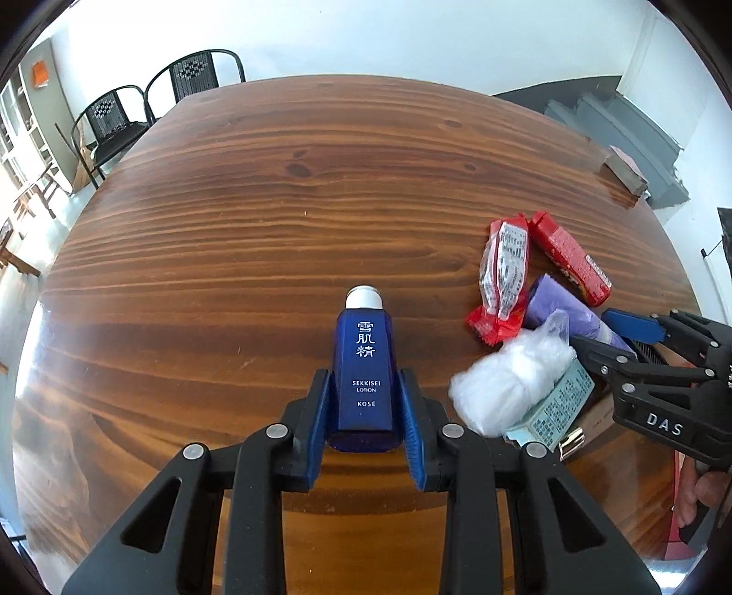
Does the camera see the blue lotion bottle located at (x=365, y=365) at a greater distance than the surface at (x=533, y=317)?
nope

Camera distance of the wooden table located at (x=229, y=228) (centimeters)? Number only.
19.5

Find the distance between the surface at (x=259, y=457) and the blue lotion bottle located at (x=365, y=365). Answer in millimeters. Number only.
56

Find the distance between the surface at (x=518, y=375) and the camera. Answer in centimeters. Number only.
11.5

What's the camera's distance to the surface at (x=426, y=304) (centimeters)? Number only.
17.3

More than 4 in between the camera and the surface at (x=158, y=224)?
yep

